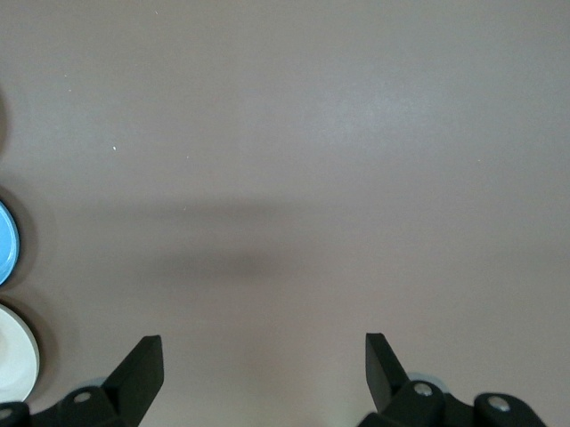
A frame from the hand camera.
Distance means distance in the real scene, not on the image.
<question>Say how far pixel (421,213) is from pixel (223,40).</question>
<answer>Approx. 39.4 centimeters.</answer>
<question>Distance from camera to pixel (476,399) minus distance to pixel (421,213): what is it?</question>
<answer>Approx. -43.0 centimeters.</answer>
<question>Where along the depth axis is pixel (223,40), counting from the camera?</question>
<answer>Approx. 50.2 centimeters.</answer>
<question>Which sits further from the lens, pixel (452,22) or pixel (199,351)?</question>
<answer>Pixel (199,351).</answer>
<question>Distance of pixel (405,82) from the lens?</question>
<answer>Approx. 49.6 centimeters.</answer>
